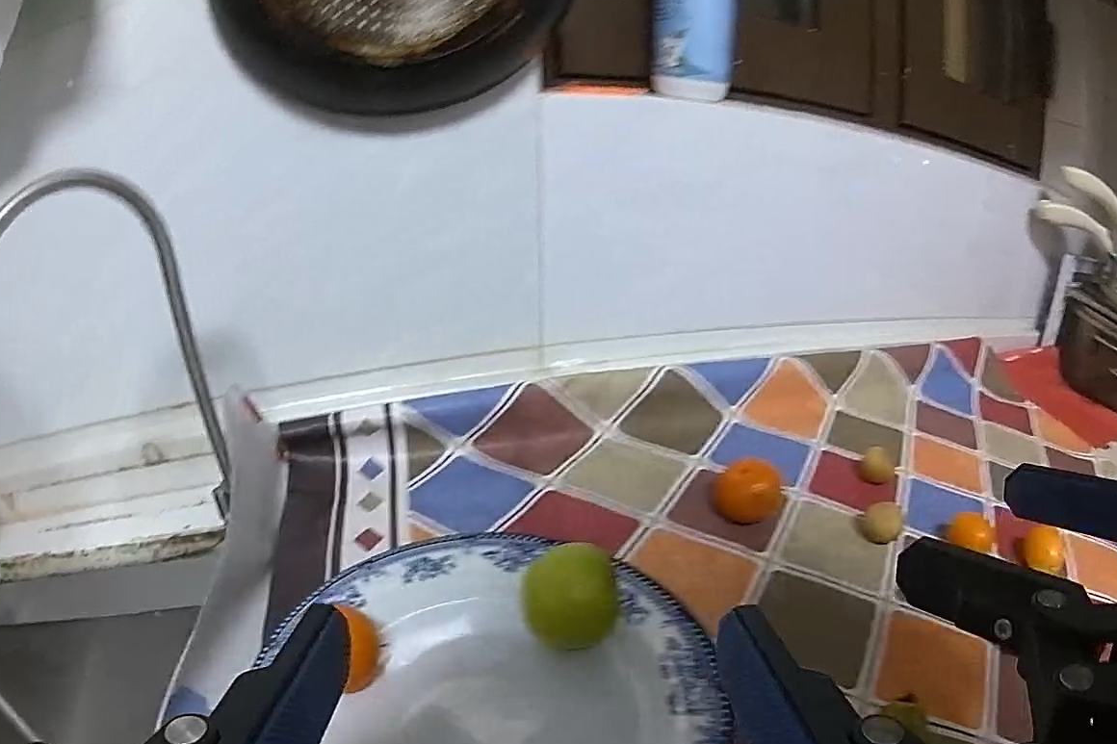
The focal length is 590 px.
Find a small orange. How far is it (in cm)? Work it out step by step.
Pixel: (745, 492)
Opposite edges: (747, 457), (747, 524)
Span in the image = 524 − 457 = 67 px
Real span ≈ 4.1 cm
Depth = focal length × real span ÷ span in the image = 590 × 4.1 ÷ 67 = 36.1 cm
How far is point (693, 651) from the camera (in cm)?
26.0
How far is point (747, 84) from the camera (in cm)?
42.2
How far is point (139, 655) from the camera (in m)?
0.286
